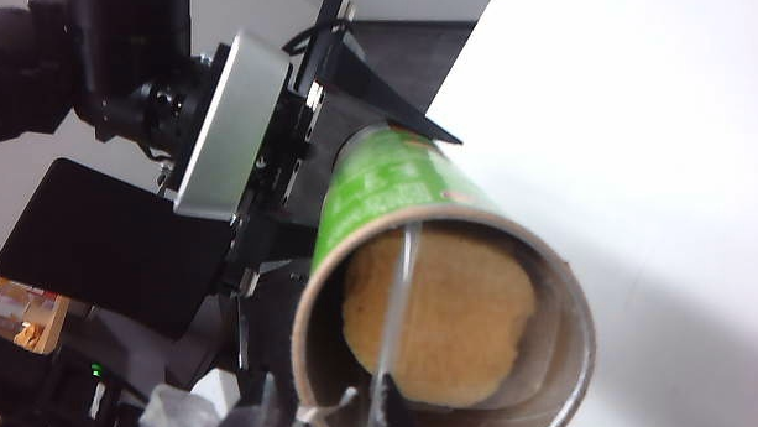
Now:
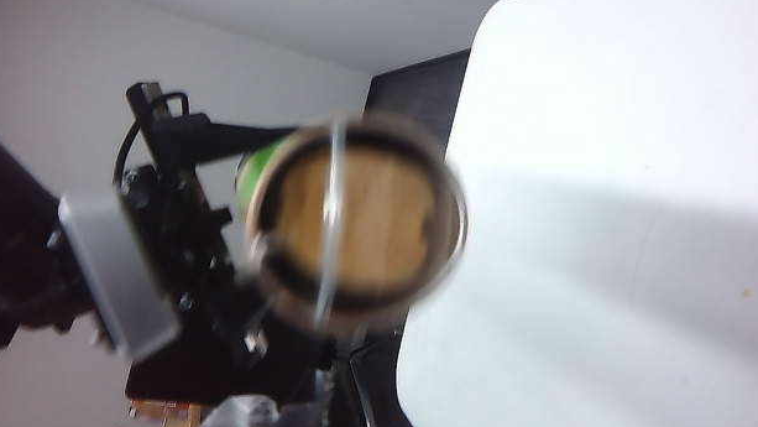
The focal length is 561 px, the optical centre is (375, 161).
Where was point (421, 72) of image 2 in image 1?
[385, 29]
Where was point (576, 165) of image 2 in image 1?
[581, 150]
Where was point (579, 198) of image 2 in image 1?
[575, 184]
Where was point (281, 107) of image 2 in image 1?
[233, 20]
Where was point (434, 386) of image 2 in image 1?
hidden
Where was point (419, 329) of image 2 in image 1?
hidden
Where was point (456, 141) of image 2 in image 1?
[439, 98]
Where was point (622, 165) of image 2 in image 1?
[636, 161]
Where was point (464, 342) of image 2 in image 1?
hidden
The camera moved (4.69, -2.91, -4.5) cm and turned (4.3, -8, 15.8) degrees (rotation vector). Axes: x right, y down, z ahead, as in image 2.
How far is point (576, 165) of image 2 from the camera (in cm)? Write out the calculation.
Same point in image 1: (581, 150)
Lens distortion: small
Corrected for the turn = (581, 150) rotated by (-4.3, 8, -15.8) degrees = (668, 122)
Parallax in x = 668 - 576 = 92 px
Pixels from centre = 668 - 375 = 293 px
Depth = (focal length * move right - pixels from centre * move ahead) / parallax = (561 * 4.69 - 293 * (-4.5)) / 92 = (2631.09 - (-1318.5)) / 92 = 3949.59 / 92 = 42.9 cm
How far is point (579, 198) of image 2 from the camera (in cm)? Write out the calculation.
Same point in image 1: (575, 184)
Lens distortion: small
Corrected for the turn = (575, 184) rotated by (-4.3, 8, -15.8) degrees = (673, 158)
Parallax in x = 673 - 579 = 94 px
Pixels from centre = 673 - 375 = 298 px
Depth = (focal length * move right - pixels from centre * move ahead) / parallax = (561 * 4.69 - 298 * (-4.5)) / 94 = (2631.09 - (-1341)) / 94 = 3972.09 / 94 = 42.3 cm
